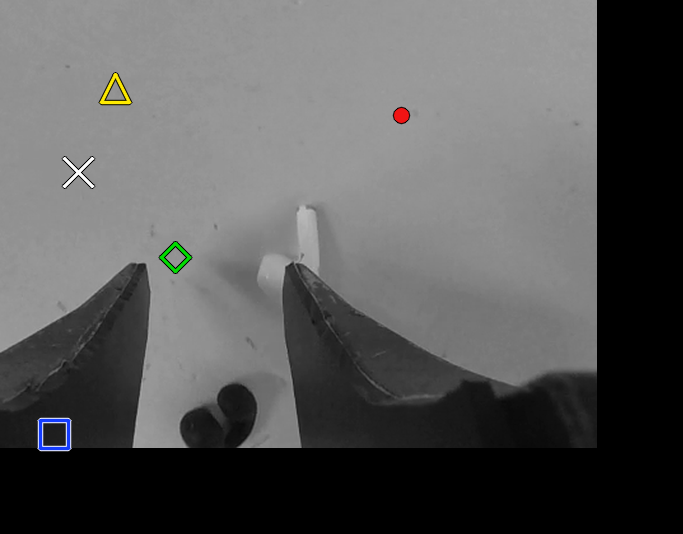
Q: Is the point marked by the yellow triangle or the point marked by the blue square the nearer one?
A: It's the point marked by the blue square.
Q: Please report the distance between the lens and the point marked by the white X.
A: 15.1 cm.
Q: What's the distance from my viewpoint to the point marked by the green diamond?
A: It's about 16.7 cm away.
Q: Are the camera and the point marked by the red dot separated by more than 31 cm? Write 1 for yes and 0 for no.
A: 0
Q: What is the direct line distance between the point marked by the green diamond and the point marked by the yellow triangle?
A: roughly 5.4 cm
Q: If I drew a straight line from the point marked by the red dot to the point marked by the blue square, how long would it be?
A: My estimate is 15.2 cm.
